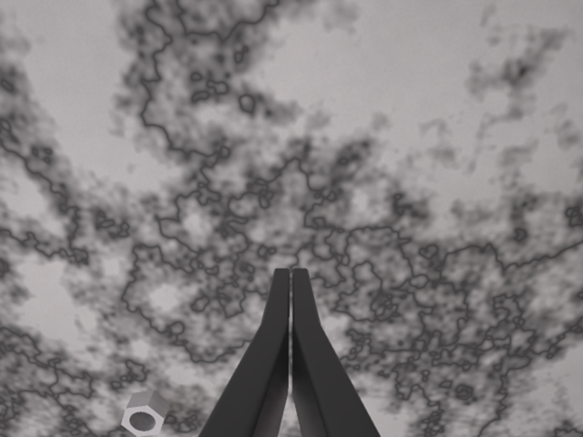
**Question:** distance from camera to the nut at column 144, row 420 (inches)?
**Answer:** 6.7 inches

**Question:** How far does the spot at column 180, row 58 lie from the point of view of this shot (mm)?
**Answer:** 121 millimeters

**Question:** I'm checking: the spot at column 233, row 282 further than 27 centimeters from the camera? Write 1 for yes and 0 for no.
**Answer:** 0

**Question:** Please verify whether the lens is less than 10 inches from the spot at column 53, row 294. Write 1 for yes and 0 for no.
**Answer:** 1

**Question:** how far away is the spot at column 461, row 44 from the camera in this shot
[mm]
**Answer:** 119 millimeters

